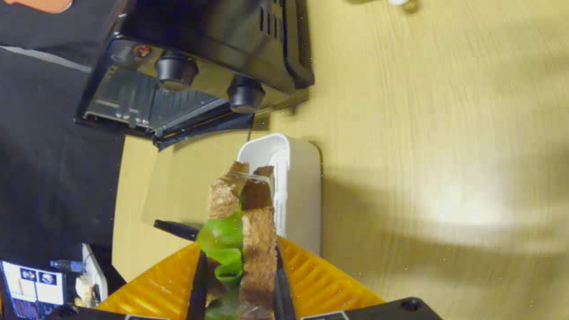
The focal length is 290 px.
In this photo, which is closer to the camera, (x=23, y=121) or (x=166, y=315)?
(x=166, y=315)

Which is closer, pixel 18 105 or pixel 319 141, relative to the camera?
pixel 319 141

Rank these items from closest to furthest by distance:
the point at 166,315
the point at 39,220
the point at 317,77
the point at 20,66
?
the point at 166,315 → the point at 317,77 → the point at 20,66 → the point at 39,220

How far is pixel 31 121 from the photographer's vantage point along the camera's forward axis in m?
1.055

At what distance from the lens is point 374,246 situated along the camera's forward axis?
0.211 metres

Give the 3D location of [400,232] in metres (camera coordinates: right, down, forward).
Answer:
(0.089, 0.062, 0.197)

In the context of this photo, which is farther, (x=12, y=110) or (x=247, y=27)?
(x=12, y=110)

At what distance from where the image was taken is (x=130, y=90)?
463mm

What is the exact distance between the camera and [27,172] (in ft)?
3.601

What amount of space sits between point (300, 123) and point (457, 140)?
0.160 m

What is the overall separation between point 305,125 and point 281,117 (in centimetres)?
3.8

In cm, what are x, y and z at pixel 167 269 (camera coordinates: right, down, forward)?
(-4.6, 5.3, 10.4)

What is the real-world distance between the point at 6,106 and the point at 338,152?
5.288 ft

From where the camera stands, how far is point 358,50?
0.251m

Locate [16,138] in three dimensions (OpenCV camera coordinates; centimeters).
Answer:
(-139.1, -7.7, 101.7)

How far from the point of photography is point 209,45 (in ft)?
0.651

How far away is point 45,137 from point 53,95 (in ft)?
0.890

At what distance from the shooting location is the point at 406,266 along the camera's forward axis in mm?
187

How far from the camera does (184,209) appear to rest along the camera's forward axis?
440 millimetres

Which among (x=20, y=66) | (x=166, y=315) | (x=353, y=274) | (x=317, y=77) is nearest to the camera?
(x=166, y=315)

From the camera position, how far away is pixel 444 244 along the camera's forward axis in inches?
6.70

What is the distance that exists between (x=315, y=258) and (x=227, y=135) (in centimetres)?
29.5

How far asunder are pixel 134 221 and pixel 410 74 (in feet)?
2.405
